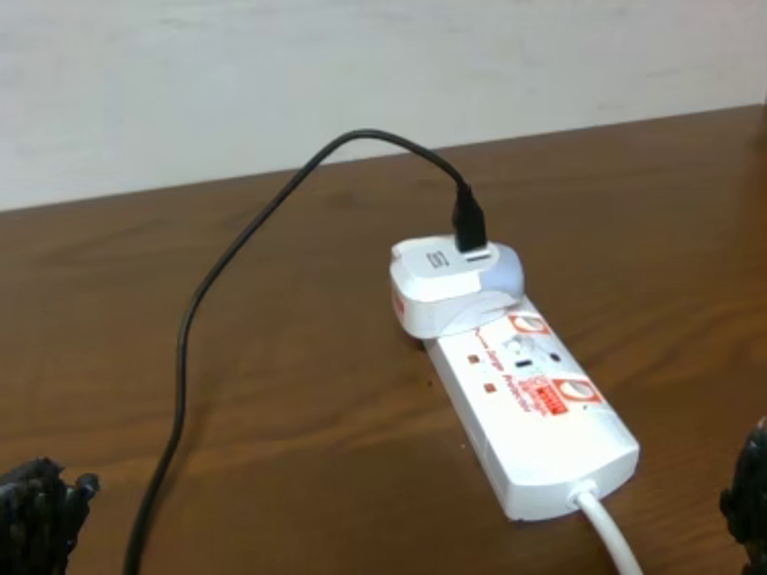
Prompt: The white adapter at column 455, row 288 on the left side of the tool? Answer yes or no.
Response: No.

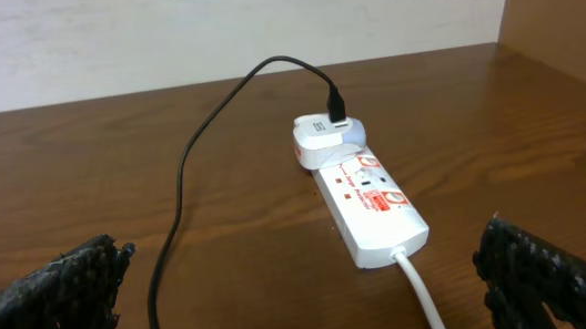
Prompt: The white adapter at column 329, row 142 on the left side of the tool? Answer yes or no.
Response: No.

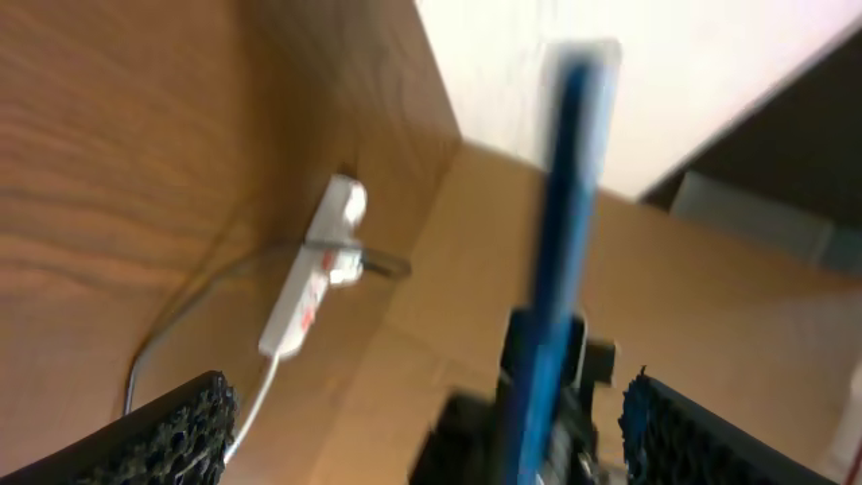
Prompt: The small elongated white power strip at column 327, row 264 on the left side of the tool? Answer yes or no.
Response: Yes.

